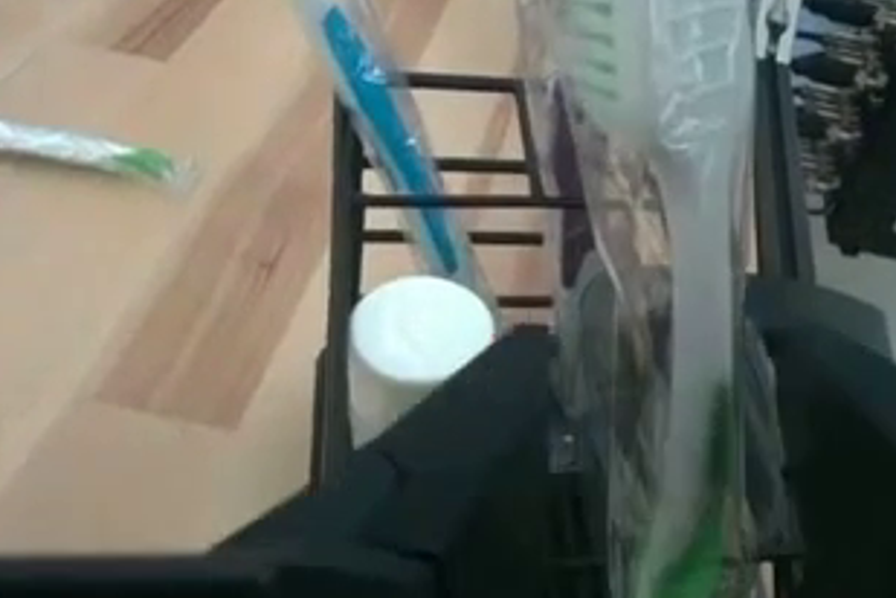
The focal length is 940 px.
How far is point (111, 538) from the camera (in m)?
0.213
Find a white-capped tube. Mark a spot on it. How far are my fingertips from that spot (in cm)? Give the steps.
Where the fingertips would meet: pixel (676, 356), depth ~ 11.0 cm
White-capped tube: pixel (421, 335), depth ~ 14.2 cm
Forward = object depth - fingertip depth = 14.2 - 11.0 = 3.2 cm
Right of the fingertips ~ -3.5 cm
Down from the fingertips ~ 0.3 cm
Distance = sqrt(forward**2 + right**2 + down**2) = sqrt(3.2**2 + (-3.5)**2 + 0.3**2) = 4.8 cm
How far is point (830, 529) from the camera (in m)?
0.090
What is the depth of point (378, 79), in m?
0.180
